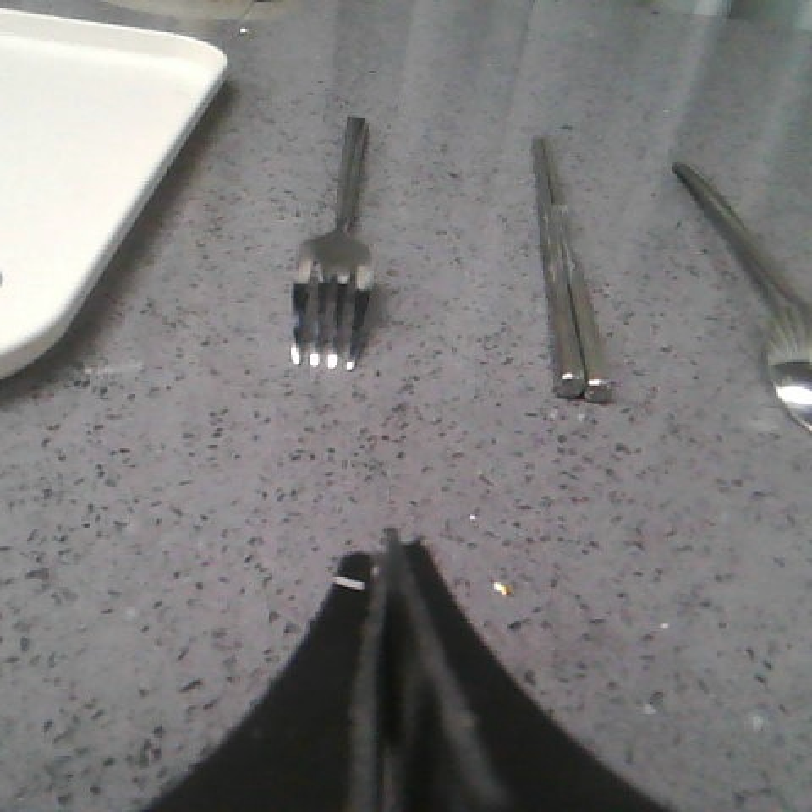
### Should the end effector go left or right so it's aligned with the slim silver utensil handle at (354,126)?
Left.

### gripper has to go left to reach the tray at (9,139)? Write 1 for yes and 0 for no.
1

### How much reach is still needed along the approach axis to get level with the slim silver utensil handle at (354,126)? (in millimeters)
282 mm.

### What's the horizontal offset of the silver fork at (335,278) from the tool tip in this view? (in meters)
0.015 m left.

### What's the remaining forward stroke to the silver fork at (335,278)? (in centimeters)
13.7 cm.

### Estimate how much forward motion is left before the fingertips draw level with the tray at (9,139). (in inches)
8.8 in.

